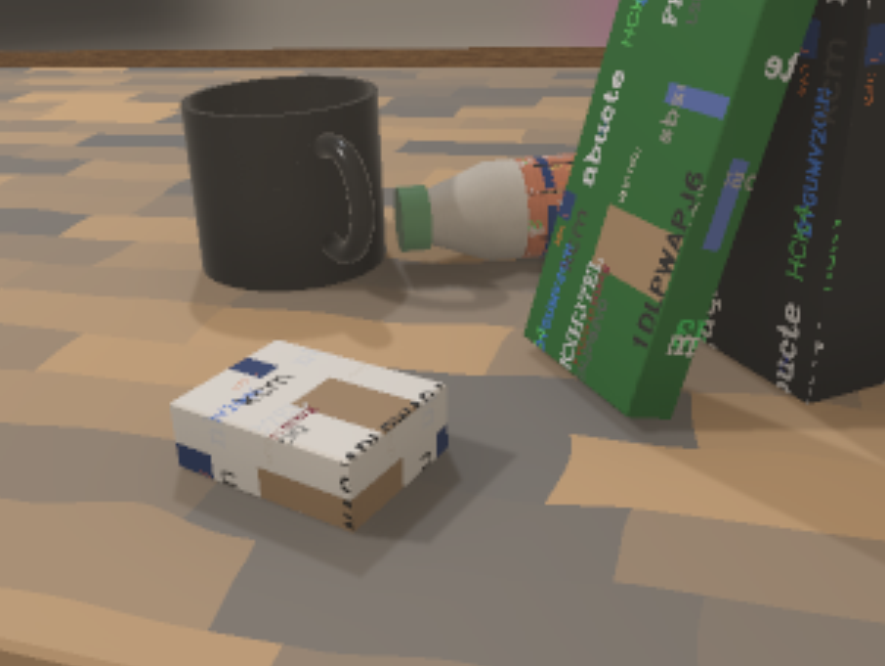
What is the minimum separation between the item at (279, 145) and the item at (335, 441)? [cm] 8.0
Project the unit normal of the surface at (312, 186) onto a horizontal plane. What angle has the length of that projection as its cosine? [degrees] 0
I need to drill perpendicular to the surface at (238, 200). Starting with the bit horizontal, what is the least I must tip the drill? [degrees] 0
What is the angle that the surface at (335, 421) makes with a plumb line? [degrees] 90
